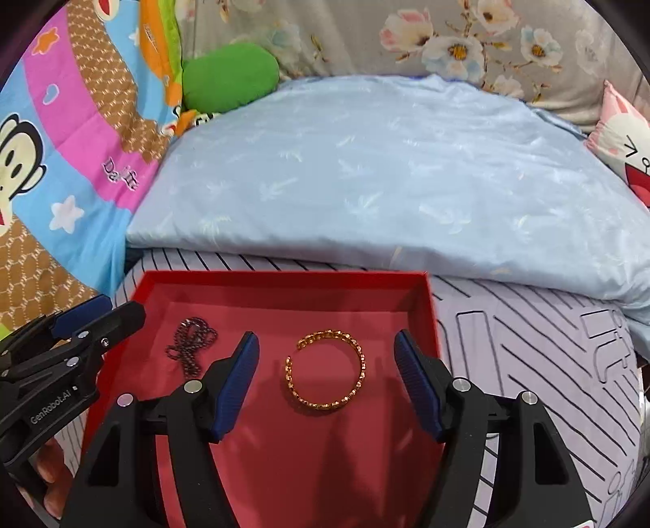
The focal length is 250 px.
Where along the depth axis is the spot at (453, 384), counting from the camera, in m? Its depth is about 0.07 metres.
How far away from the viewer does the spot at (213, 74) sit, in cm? 54 centimetres from the camera.
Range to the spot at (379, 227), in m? I'd say 0.21 metres.
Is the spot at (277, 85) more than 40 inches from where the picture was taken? no
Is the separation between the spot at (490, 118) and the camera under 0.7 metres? yes
